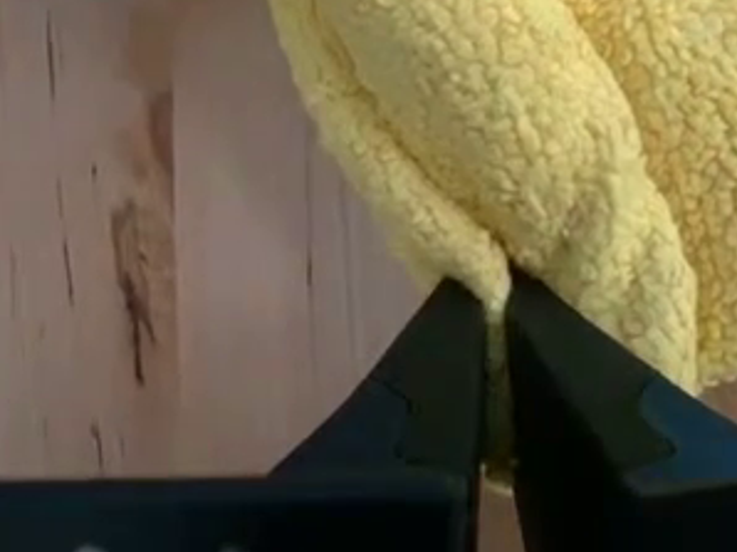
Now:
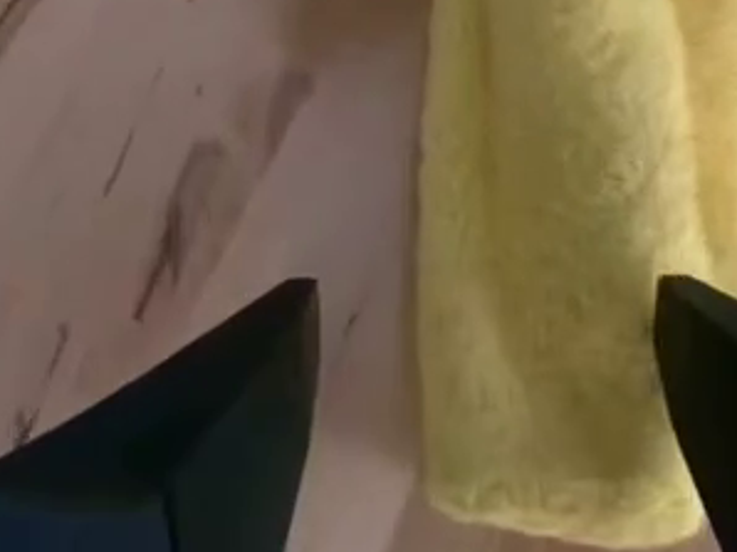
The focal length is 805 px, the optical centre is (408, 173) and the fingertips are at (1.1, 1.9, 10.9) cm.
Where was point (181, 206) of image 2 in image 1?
[128, 272]
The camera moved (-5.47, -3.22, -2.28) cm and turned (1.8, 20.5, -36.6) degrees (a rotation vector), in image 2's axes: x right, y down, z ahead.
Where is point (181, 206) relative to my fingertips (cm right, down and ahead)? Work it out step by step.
Match in image 1: (128, 272)
Lens distortion: small
Without the rotation = (128, 272) rotated by (-1.8, -20.5, 36.6) degrees = (-253, -12)
Disparity in x = -253 − 181 = -434 px
Pixels from centre = -253 − 408 = -661 px
Depth = (focal length × move right − pixels from centre × move ahead) ÷ disparity = (805 × (-5.47) − (-661) × (-2.28)) ÷ (-434) = (-4403.35 − 1507.08) ÷ (-434) = -5910.43 ÷ (-434) = 13.6 cm
Right of the camera = (x − centre x) × depth ÷ focal length = (181 − 408) × 13.6 ÷ 805 = -3.8 cm
Down from the camera = (y − centre y) × depth ÷ focal length = (206 − 173) × 13.6 ÷ 805 = 0.6 cm
From the fingertips = (right, down, depth) − fingertips = (-3.8, 0.6, 13.6) − (1.1, 1.9, 10.9) = (-4.9, -1.3, 2.7) cm
Would closing now pinch that exact spot? no
